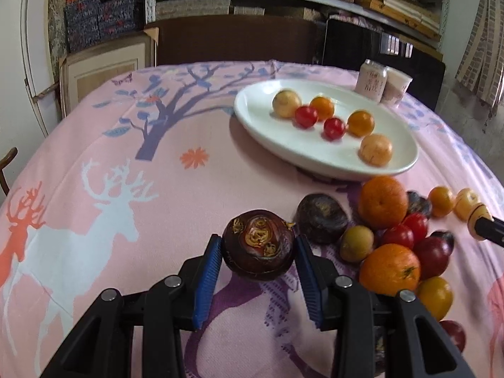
### A person stands across from the camera looking straight at it. To that person, is the red tomato at (305, 115) on the right or left side of the paper cup?
[1] right [2] left
1

### Suppose a radar at the camera lens pinged once. Would the echo off the paper cup arrive after the echo off the dark purple-brown fruit at (257, 246)?
[1] yes [2] no
1

### To nest the red tomato at (305, 115) onto the paper cup, which horizontal direction must the red tomato at (305, 115) move as the camera sees it: right or left?
[1] right [2] left
1

### Is the sign of range_to(the paper cup) minus range_to(the dark purple-brown fruit at (257, 246)) positive or negative?
[1] positive [2] negative
1

